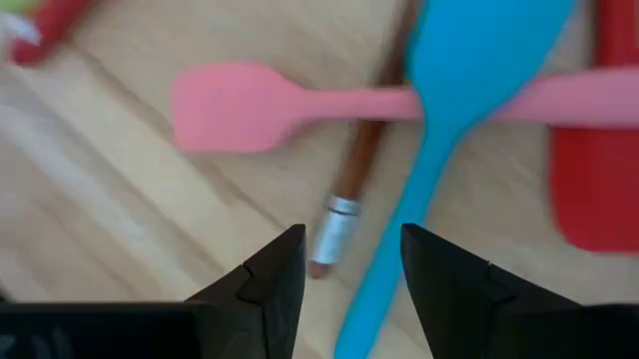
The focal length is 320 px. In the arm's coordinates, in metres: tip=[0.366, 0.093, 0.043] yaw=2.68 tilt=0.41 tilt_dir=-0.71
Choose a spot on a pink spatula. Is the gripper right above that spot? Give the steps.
Pink spatula: at (241, 106)
Going straight down, the gripper lands at: (380, 201)
Offset right in the image ≈ -0.061 m
Offset up in the image ≈ 0.041 m
Image right, in the arm's axes = (cos(yaw), sin(yaw)) = (cos(2.68), sin(2.68)) = (-0.895, 0.445)
Image up, in the arm's axes = (-sin(yaw), cos(yaw)) = (-0.445, -0.895)
Move = offset right × image right + offset up × image up = -0.061 × (-0.895, 0.445) + 0.041 × (-0.445, -0.895) = (0.036, -0.064) m
Goal = tip + move = (0.366, 0.093) + (0.036, -0.064) = (0.402, 0.029) m
Distance to move = √(0.036² + (-0.064)²) = 0.073 m
Lined up (within 0.02 m)? 0.073 ≥ 0.02, so no
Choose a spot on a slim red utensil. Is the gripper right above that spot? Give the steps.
Slim red utensil: at (593, 154)
Going straight down, the gripper lands at: (380, 201)
Offset right in the image ≈ 0.075 m
Offset up in the image ≈ 0.026 m
Image right, in the arm's axes = (cos(yaw), sin(yaw)) = (cos(2.68), sin(2.68)) = (-0.895, 0.445)
Image up, in the arm's axes = (-sin(yaw), cos(yaw)) = (-0.445, -0.895)
Move = offset right × image right + offset up × image up = 0.075 × (-0.895, 0.445) + 0.026 × (-0.445, -0.895) = (-0.079, 0.010) m
Goal = tip + move = (0.366, 0.093) + (-0.079, 0.010) = (0.287, 0.103) m
Distance to move = √((-0.079)² + 0.010²) = 0.080 m
Lined up (within 0.02 m)? 0.080 ≥ 0.02, so no
